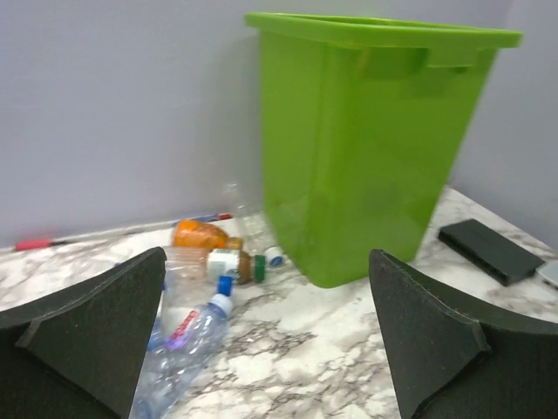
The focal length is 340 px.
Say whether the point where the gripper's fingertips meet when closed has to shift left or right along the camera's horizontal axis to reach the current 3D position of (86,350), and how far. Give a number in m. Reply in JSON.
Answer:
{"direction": "left", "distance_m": 0.045}

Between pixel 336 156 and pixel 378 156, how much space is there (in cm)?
6.1

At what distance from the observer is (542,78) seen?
692mm

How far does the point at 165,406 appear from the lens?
0.371 metres

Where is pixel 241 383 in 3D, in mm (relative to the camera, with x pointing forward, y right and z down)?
(410, -48, 205)

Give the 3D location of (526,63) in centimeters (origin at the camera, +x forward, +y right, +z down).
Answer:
(71.8, 51.9, -31.9)

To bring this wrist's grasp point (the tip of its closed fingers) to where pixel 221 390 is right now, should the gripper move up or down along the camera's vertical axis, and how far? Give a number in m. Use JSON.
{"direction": "down", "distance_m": 0.190}

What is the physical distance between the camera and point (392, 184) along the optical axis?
489 mm

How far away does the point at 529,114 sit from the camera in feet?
2.380

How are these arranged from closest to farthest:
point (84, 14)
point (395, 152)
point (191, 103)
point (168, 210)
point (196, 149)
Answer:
point (395, 152)
point (84, 14)
point (191, 103)
point (196, 149)
point (168, 210)

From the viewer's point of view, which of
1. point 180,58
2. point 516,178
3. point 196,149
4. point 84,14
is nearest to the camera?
point 84,14

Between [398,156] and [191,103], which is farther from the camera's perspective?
[191,103]

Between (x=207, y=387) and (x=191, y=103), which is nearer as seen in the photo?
(x=207, y=387)

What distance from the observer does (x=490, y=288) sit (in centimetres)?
57.5

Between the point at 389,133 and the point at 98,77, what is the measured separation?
454 mm

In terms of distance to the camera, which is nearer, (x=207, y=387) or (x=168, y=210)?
(x=207, y=387)

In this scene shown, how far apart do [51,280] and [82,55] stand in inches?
13.90

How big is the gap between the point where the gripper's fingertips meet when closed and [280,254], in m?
0.439

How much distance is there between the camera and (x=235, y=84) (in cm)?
61.9

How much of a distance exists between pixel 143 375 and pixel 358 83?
42.1 centimetres

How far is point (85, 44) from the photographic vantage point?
50.9cm

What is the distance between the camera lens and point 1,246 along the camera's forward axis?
0.610m

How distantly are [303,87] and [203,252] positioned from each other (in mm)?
289

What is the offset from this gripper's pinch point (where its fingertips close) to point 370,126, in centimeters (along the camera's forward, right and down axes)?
(26.2, 11.3, -12.4)

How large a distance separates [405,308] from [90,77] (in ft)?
1.963

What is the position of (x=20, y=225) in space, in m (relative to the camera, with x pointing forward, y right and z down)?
(0.608, -0.470, 0.021)

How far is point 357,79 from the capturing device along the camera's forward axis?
37.4cm
